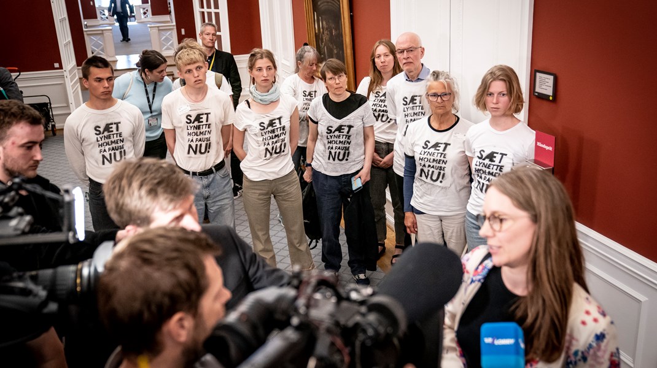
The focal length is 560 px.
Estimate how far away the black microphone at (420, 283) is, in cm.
129.7
